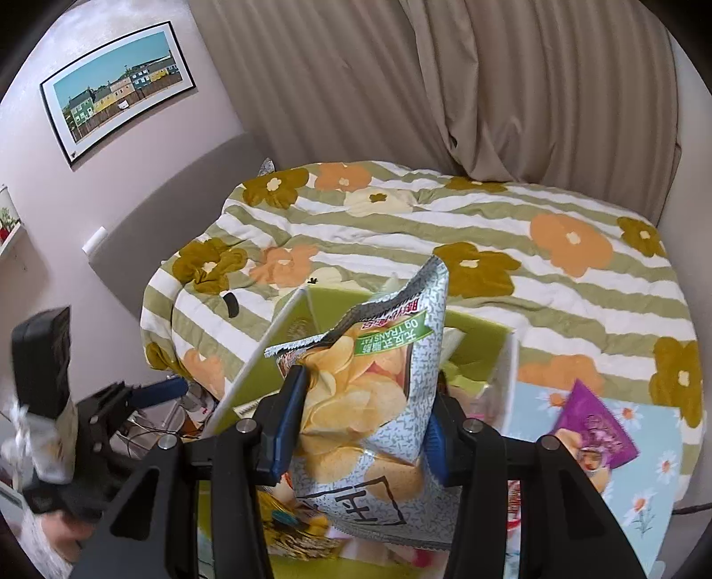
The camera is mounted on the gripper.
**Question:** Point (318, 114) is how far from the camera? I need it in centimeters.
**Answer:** Approximately 108.7cm

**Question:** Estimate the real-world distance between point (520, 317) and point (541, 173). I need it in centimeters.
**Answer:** Approximately 81.8cm

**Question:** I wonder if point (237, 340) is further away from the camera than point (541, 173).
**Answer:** No

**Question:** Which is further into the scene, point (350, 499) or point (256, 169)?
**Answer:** Point (256, 169)

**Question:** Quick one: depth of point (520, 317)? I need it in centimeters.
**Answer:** Approximately 55.0cm

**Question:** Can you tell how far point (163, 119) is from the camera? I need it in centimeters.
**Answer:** Approximately 80.7cm

